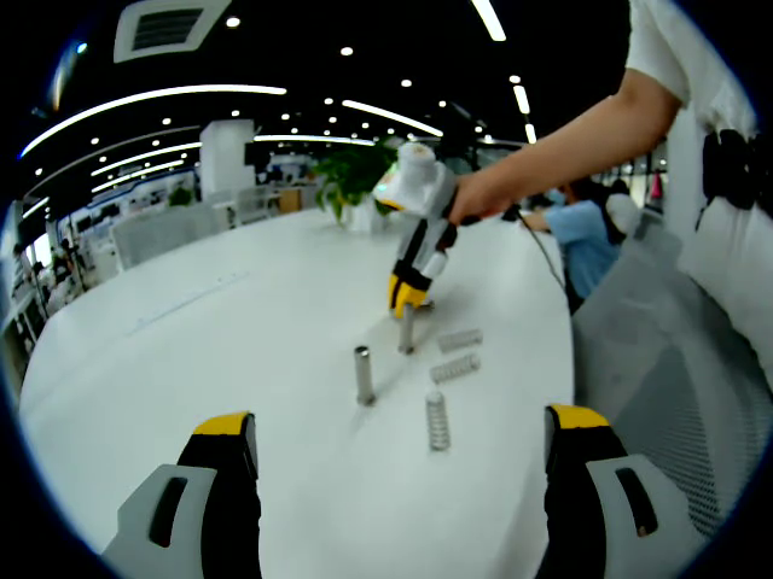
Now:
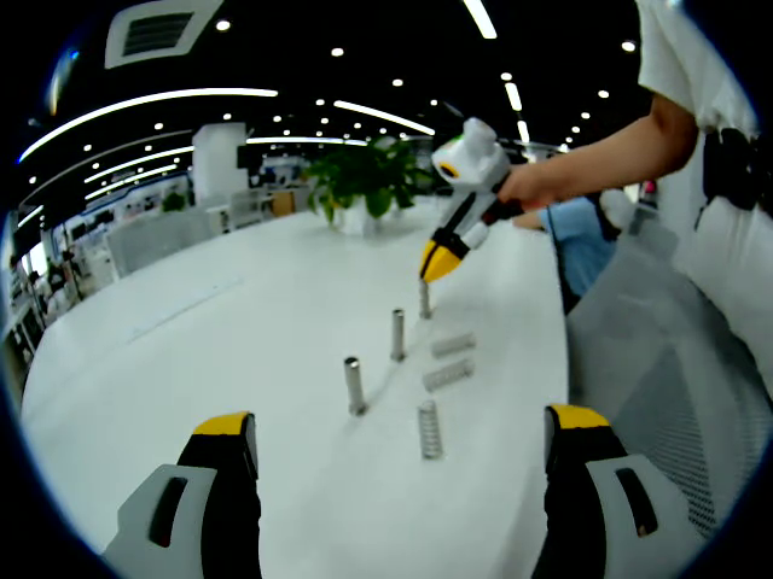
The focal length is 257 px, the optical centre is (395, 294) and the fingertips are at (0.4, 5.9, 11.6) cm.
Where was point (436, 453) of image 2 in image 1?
[444, 445]
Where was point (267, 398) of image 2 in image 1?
[271, 391]
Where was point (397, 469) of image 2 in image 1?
[403, 463]
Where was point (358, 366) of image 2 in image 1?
[368, 355]
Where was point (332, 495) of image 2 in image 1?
[337, 487]
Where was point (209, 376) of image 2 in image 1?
[211, 370]
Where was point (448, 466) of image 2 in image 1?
[454, 460]
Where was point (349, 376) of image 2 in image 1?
[359, 366]
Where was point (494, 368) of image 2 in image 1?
[500, 363]
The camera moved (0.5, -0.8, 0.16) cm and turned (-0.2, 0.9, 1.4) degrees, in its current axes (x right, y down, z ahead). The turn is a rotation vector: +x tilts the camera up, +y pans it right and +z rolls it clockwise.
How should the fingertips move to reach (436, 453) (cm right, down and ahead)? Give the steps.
In image 1: (444, 445)
Lens distortion: too large to triangulate
Estimated depth ≈ 17.0 cm
Right of the camera ≈ 3.2 cm
Down from the camera ≈ 12.4 cm
From the fingertips = (right, down, depth) - fingertips = (3.2, 12.4, 17.0) - (0.4, 5.9, 11.6) = (2.8, 6.5, 5.4) cm
Between the fingers? no
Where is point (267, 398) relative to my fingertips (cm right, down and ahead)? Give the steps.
In image 1: (271, 391)
Lens distortion: too large to triangulate
Estimated depth ≈ 21.2 cm
Right of the camera ≈ -12.4 cm
Down from the camera ≈ 10.1 cm
From the fingertips = (right, down, depth) - fingertips = (-12.4, 10.1, 21.2) - (0.4, 5.9, 11.6) = (-12.8, 4.2, 9.6) cm
Between the fingers? no
